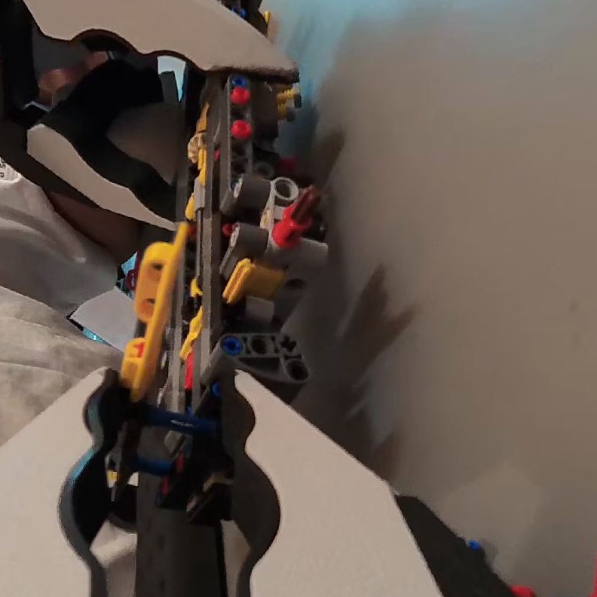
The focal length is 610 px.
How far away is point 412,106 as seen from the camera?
199 mm

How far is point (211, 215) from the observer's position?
0.188 m

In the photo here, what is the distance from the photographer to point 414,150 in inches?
7.54

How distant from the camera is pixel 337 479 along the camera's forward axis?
9.7cm

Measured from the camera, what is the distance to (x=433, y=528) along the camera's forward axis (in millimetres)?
89

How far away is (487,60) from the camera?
6.74 inches

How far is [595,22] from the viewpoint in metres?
0.142

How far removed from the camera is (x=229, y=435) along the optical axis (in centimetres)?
12.5
